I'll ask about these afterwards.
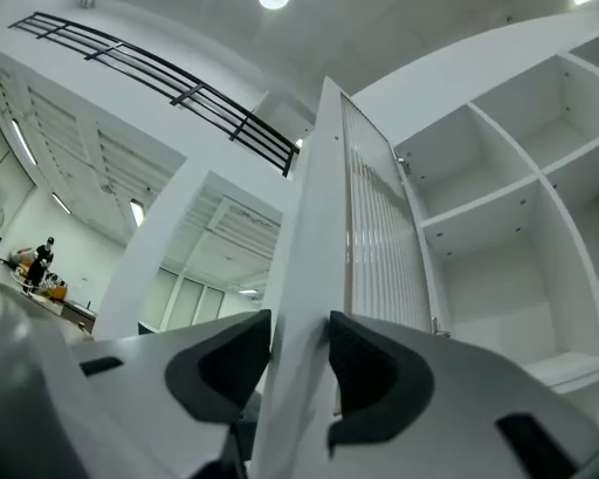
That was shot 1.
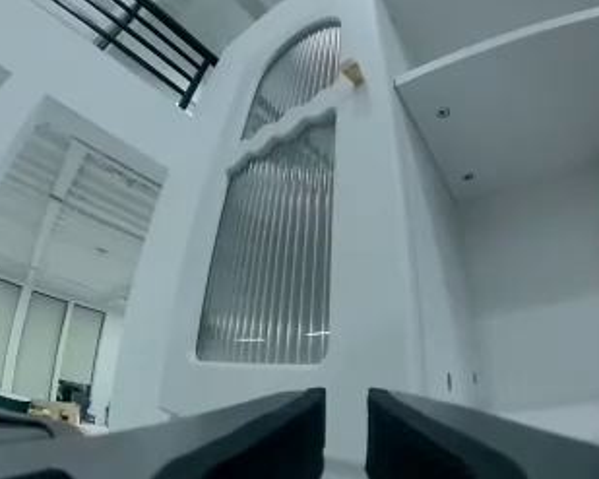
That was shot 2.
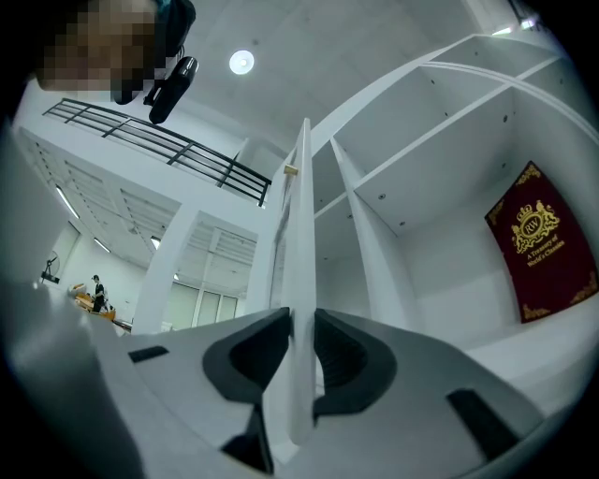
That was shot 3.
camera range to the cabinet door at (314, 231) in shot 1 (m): 0.13
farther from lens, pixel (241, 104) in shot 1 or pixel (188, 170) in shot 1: pixel (241, 104) in shot 1
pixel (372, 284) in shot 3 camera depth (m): 0.16
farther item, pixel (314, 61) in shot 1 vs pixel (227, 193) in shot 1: pixel (314, 61) in shot 1
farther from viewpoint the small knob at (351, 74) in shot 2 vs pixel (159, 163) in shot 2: pixel (159, 163) in shot 2
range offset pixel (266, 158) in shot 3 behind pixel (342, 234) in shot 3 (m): 3.35
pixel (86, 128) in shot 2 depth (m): 1.40
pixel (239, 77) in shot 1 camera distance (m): 2.60
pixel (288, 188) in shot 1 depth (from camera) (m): 1.83
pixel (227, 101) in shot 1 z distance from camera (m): 1.90
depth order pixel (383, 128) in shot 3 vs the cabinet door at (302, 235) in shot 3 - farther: pixel (383, 128) in shot 3
